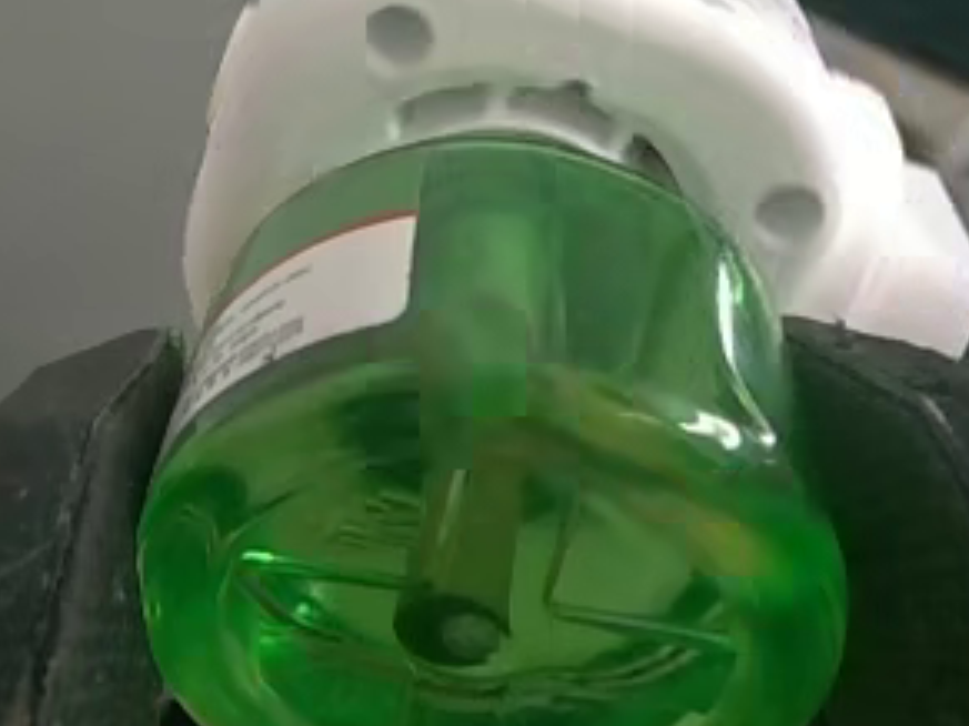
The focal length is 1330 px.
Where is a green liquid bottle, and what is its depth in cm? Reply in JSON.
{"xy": [487, 557], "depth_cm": 7.8}
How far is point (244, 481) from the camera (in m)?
0.077
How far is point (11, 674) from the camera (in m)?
0.062
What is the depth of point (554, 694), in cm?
8.4
